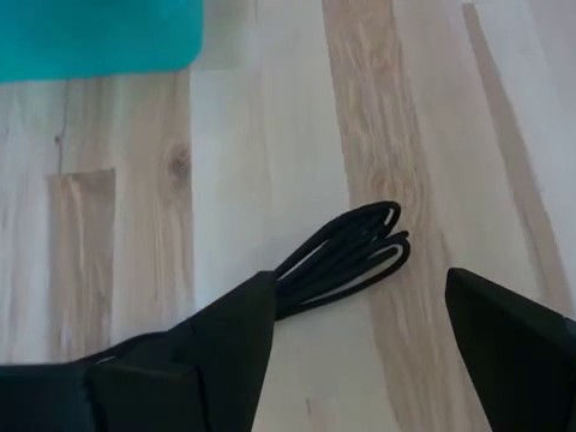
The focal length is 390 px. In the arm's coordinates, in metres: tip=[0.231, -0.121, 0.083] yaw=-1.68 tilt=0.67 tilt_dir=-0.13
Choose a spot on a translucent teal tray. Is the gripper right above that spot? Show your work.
Translucent teal tray: pixel (7, 40)
Where the gripper would land: (343, 314)
Error right in the picture ≈ -0.178 m
Error up in the picture ≈ 0.137 m
Picture right, in the arm's axes = (cos(yaw), sin(yaw)) = (cos(-1.68), sin(-1.68)) = (-0.109, -0.994)
Picture up, in the arm's axes = (-sin(yaw), cos(yaw)) = (0.994, -0.109)
Move = error right × picture right + error up × picture up = -0.178 × (-0.109, -0.994) + 0.137 × (0.994, -0.109) = (0.156, 0.162) m
Target = tip + move = (0.231, -0.121) + (0.156, 0.162) = (0.387, 0.041) m
Distance to move = √(0.156² + 0.162²) = 0.225 m
Lined up (within 0.02 m)? 0.225 ≥ 0.02, so no
